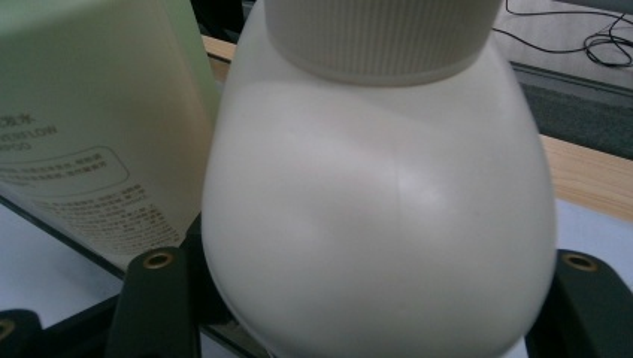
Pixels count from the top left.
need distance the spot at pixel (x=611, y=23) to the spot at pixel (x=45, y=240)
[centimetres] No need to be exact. 226 cm
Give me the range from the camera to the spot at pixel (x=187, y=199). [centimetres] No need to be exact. 12 cm
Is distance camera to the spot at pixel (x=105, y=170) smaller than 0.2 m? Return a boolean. true
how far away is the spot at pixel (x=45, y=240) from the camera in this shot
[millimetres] 237 mm
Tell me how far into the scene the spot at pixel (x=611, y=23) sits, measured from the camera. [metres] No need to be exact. 1.58 m
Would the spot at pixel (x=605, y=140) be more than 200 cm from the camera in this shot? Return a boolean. false
